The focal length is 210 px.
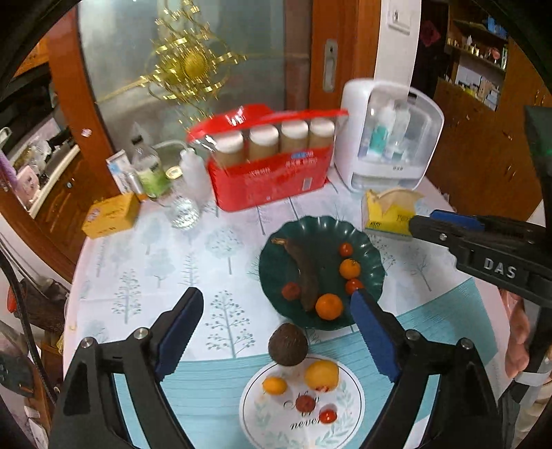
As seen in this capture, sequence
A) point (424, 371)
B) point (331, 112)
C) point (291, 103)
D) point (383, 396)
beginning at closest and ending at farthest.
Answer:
point (424, 371) < point (383, 396) < point (331, 112) < point (291, 103)

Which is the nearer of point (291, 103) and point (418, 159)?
point (418, 159)

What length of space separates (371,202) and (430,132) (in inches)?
10.35

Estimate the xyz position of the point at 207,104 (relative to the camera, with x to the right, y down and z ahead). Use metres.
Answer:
(-0.180, -0.345, 0.471)

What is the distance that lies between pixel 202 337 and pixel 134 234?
1.088 ft

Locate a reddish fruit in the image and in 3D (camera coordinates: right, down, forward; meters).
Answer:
(291, 291), at (0.027, 0.097, 0.351)

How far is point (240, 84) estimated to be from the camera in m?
0.453

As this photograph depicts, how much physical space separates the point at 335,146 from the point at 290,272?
0.376 m

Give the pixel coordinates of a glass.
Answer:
[183,211]

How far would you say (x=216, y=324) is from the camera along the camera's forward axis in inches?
13.49

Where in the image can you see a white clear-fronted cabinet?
[390,138]

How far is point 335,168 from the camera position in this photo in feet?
1.999

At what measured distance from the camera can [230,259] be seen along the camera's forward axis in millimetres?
426

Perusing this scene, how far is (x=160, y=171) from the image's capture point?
1.591 feet

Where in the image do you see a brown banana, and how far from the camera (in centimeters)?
(304, 269), 36.9 centimeters

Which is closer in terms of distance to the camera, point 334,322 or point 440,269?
point 334,322

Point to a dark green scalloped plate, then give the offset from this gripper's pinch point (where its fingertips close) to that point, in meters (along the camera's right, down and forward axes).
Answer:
(273, 266), offset (-0.003, 0.026, 0.268)

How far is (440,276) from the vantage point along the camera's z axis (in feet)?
1.238

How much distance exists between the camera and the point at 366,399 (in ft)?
0.820

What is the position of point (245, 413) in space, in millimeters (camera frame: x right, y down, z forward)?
(-46, 286, 247)

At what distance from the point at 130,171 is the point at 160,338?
570 millimetres

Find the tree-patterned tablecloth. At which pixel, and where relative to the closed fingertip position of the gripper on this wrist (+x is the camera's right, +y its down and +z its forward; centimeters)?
(155, 263), offset (-26.6, 3.0, 28.8)

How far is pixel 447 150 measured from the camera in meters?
1.393
